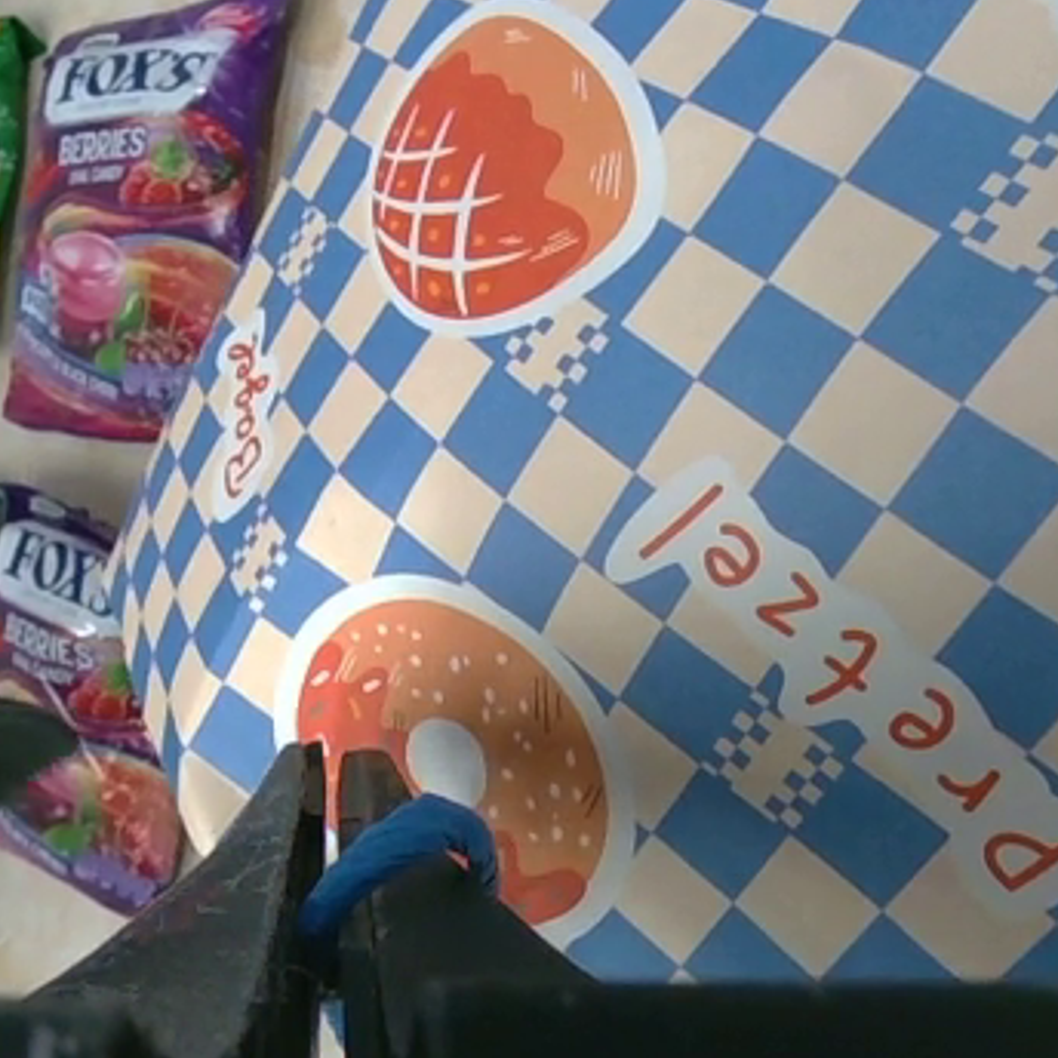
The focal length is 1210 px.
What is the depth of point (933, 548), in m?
0.126
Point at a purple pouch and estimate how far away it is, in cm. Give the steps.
Location: (158, 106)
Edges: (108, 438), (168, 12)
Size in pixels = √((168 − 108)² + (438 − 12)²) = 430 px
True size ≈ 15.8 cm
Distance = focal length × true size / size in pixels = 1210 × 15.8 / 430 = 44.5 cm
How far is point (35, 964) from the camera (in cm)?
50.3
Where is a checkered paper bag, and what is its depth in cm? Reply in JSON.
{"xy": [764, 422], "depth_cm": 14.0}
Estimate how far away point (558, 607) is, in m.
0.153
